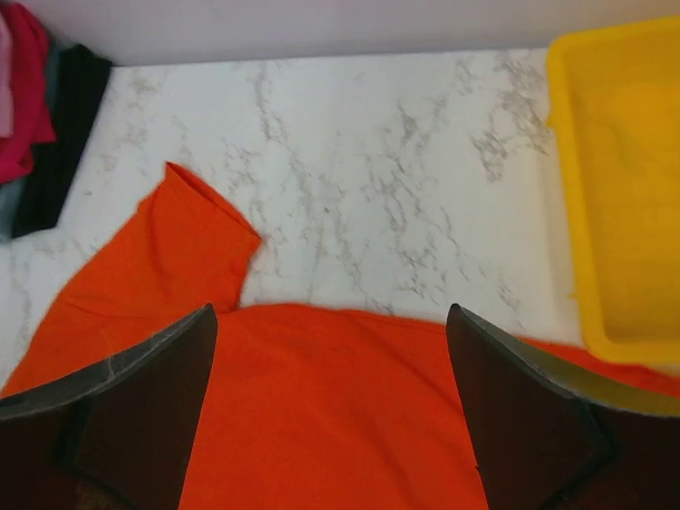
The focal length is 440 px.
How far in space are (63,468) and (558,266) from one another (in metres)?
0.357

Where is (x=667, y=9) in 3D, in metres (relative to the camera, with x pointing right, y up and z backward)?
(0.265, 0.199, -0.353)

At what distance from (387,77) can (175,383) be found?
398 millimetres

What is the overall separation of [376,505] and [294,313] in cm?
16.7

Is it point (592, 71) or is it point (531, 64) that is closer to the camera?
point (592, 71)

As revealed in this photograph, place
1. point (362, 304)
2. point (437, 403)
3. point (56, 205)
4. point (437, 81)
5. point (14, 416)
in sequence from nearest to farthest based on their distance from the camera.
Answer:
1. point (14, 416)
2. point (437, 403)
3. point (362, 304)
4. point (437, 81)
5. point (56, 205)

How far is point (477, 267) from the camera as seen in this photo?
14.31 inches

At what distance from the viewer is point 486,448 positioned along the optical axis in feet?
0.367

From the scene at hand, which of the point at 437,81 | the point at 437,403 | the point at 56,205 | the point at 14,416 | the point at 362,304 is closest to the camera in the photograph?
the point at 14,416

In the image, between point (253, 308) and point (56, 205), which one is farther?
point (56, 205)

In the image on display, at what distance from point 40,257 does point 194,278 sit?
214mm

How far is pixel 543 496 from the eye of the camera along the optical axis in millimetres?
82

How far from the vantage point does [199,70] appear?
0.503 metres

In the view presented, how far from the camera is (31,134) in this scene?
0.471 meters

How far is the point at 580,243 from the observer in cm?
29.8

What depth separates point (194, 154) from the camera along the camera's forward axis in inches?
18.55

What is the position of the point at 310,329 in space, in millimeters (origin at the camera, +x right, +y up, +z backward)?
(-26, -65, -378)

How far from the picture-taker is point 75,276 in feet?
1.499

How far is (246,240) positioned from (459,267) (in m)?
0.200

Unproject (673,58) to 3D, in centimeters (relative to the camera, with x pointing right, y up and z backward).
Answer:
(27.0, 15.9, -35.2)

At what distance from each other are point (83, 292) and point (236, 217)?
0.183 m

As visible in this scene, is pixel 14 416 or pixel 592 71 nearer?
pixel 14 416

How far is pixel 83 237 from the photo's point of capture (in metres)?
0.481
